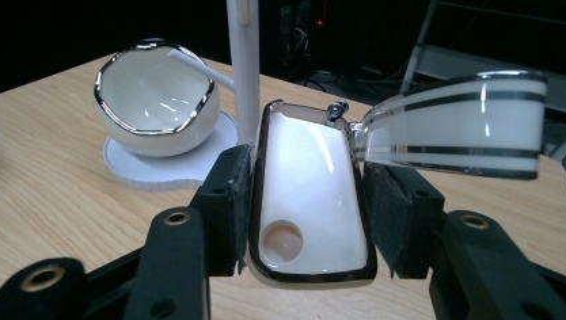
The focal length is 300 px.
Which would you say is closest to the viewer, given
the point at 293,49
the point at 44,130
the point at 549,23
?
the point at 44,130

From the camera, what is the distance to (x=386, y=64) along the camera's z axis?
1.959 meters

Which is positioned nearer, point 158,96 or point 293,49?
point 158,96

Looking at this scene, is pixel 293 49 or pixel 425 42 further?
pixel 293 49

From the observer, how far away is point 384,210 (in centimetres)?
8.6

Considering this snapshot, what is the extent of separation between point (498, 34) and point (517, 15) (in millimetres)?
126

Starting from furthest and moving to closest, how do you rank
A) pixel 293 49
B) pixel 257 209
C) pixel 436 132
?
pixel 293 49 > pixel 257 209 > pixel 436 132

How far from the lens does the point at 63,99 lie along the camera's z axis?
0.478m

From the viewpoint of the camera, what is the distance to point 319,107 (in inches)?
18.67

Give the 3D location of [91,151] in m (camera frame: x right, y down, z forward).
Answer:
(-0.249, -0.011, 0.381)

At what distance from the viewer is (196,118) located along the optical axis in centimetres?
30.8

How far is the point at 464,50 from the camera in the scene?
1.459m

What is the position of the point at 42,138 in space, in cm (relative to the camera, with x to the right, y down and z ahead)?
(-32.8, -2.9, 39.9)

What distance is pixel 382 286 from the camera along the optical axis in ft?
0.827

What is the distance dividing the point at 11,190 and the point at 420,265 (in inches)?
16.58

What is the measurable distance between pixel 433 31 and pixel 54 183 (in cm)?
167.4

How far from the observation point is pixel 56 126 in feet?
1.383

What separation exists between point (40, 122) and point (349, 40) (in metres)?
1.540

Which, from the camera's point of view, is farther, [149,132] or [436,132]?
[149,132]

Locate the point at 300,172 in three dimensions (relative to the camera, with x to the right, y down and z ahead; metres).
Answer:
(0.006, 0.004, 0.099)

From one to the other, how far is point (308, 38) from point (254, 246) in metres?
1.970

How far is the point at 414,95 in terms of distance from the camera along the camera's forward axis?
6.7 centimetres

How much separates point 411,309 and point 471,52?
1619 mm
